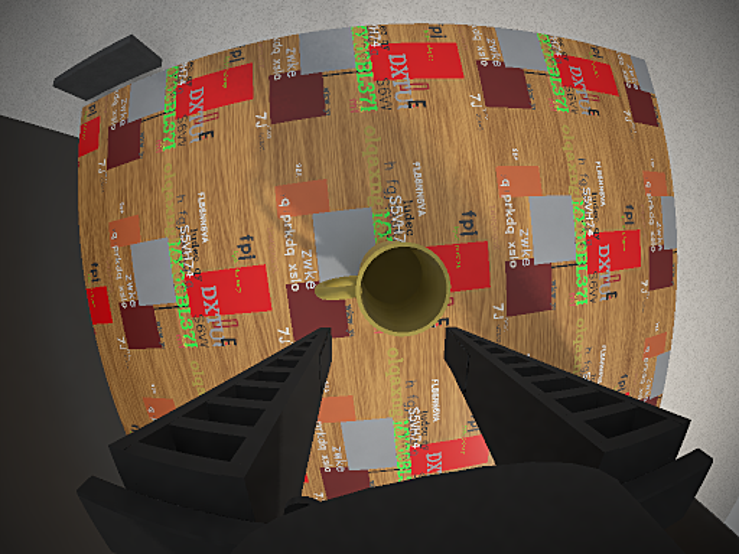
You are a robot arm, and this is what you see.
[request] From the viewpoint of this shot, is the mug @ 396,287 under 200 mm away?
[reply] nope
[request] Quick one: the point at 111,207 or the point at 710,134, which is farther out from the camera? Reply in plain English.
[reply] That would be the point at 710,134.
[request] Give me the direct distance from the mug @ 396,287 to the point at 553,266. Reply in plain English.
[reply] Approximately 185 mm.
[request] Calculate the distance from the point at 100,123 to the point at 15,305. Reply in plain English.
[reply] Looks like 287 mm.
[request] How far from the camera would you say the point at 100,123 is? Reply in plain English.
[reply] Its depth is about 311 mm.
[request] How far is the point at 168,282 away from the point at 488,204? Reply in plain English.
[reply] About 371 mm.
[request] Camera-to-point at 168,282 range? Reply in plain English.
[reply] 337 mm or so.
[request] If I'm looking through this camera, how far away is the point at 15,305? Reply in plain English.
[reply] Approximately 274 mm.
